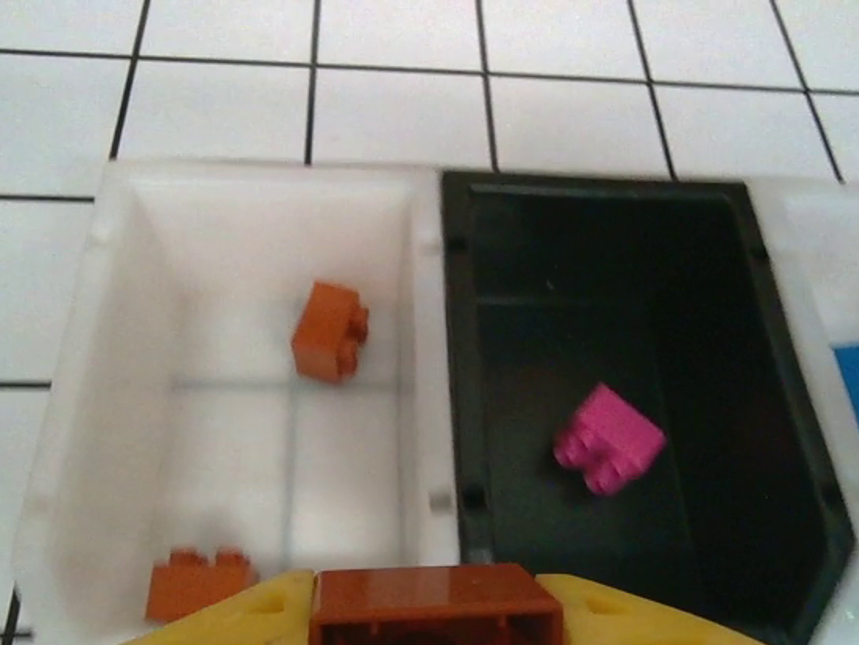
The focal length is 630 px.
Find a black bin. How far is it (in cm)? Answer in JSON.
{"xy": [628, 284], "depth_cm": 28.7}
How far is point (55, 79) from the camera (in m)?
0.337
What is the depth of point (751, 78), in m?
0.379
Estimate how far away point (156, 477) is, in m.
0.248
